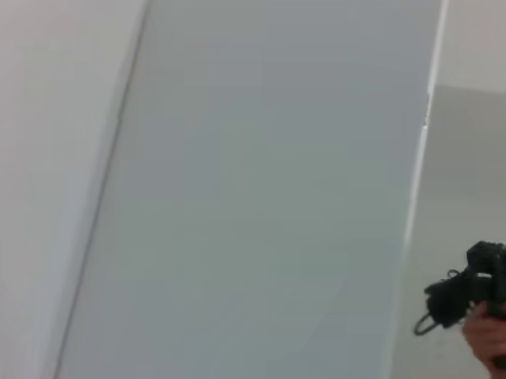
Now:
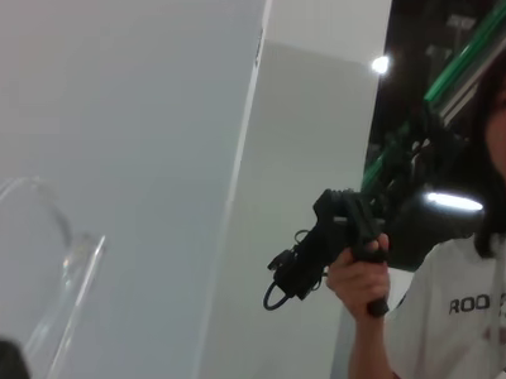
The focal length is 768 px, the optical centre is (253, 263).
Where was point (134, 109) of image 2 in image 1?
[312, 180]
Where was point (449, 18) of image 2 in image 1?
out of view
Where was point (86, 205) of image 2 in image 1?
[274, 269]
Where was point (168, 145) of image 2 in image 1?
[344, 211]
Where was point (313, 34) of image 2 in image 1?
[485, 74]
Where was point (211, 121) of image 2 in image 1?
[382, 186]
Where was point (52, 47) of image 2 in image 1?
[240, 133]
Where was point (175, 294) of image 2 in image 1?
[356, 347]
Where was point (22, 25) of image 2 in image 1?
[214, 117]
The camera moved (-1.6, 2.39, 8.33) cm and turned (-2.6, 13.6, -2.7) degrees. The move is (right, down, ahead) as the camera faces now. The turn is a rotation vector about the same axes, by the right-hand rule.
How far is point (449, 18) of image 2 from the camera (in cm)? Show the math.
Same point in image 1: out of view, so can't triangulate
Depth by eye ≈ 424.2 cm
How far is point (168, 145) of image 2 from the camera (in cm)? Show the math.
Same point in image 1: (344, 211)
Lens distortion: small
Without the rotation = (344, 211) rotated by (2.6, -13.6, 2.7) degrees = (164, 176)
Parallax in y = 176 - 145 = 31 px
Pixels from centre = 176 - 263 = -87 px
Depth = (focal length × move down - pixels from centre × move ahead) / parallax = (768 × 2.39 - (-87) × 8.33) / 31 = (1835.52 - (-724.71)) / 31 = 2560.23 / 31 = 82.6 cm
